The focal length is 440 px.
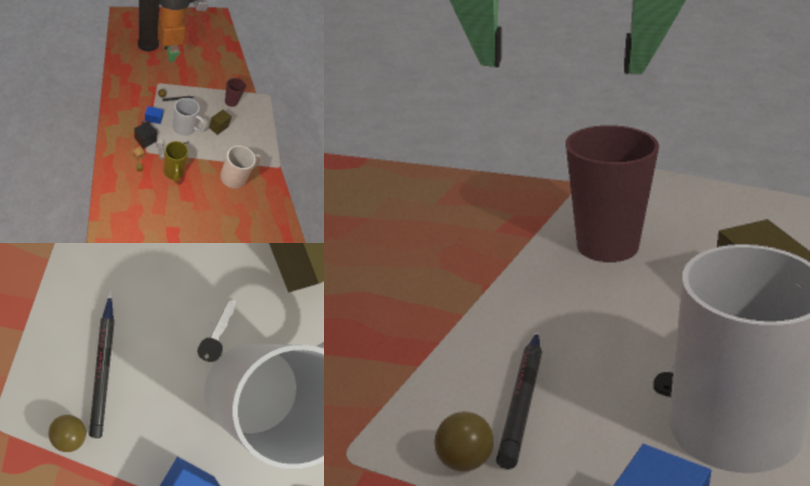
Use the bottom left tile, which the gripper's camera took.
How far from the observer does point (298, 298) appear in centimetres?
38.3

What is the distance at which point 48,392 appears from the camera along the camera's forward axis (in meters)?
0.368

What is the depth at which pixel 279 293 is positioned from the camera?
381 millimetres

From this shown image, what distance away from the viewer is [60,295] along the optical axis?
1.198 feet

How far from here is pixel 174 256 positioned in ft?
1.221
